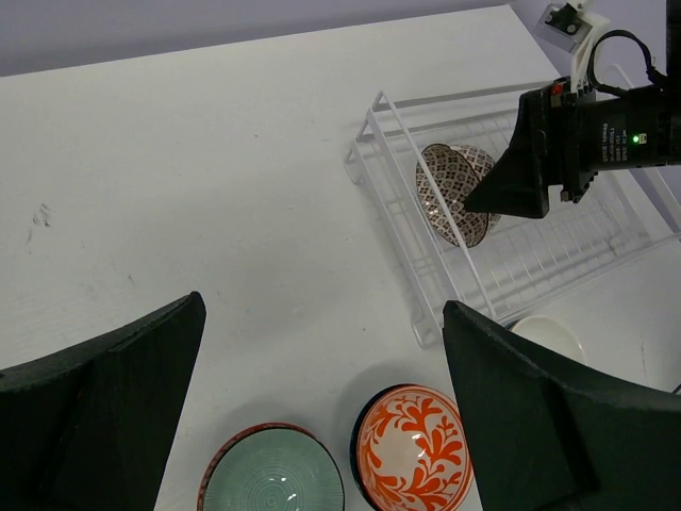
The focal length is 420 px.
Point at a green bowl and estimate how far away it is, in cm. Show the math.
Pixel: (273, 473)
Edge pixels: (208, 466), (336, 466)
Size in the image = 336 − 208 = 128 px
Real size ≈ 10.4 cm
Distance from the camera = focal length × real size ÷ size in the image = 420 × 10.4 ÷ 128 = 34.1 cm
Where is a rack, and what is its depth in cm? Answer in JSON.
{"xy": [553, 250], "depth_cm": 60.6}
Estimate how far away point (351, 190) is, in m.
0.533
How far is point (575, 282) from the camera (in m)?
0.587
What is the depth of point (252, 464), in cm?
34.6
